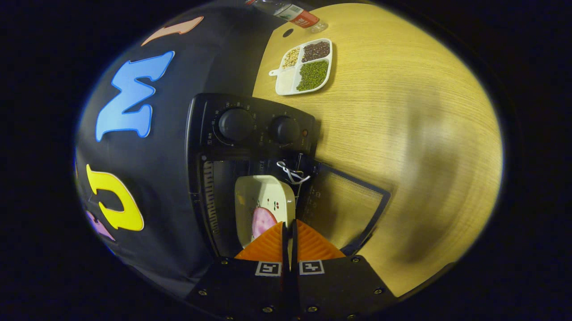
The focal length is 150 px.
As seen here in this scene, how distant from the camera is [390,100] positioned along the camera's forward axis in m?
0.129

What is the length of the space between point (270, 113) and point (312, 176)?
109 mm

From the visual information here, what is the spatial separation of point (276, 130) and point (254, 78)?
1.264ft

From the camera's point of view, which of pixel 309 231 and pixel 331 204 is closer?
pixel 309 231

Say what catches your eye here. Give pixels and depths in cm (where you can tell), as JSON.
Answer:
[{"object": "white square plate", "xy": [264, 196], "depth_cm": 18.5}, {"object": "black electric oven", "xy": [250, 125], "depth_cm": 14.0}, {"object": "wooden table", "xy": [402, 111], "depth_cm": 12.0}, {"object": "plastic bottle", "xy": [295, 14]}]

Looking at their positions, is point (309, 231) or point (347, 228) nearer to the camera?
point (309, 231)

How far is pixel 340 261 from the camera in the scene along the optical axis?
2.38 inches

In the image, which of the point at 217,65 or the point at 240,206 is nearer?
the point at 240,206

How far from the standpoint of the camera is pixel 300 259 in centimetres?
7.4

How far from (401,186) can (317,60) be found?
269 mm

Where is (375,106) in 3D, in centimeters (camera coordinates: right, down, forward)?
(11.7, -8.6, 14.9)

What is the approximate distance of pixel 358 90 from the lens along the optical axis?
16.4cm

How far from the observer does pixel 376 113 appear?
0.150m

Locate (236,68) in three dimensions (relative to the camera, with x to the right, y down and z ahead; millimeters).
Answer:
(-169, -360, 349)

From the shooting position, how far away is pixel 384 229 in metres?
0.143

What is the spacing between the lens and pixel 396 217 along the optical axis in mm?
133

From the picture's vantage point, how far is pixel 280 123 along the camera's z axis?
16.5 centimetres

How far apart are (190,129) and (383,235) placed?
0.275 metres
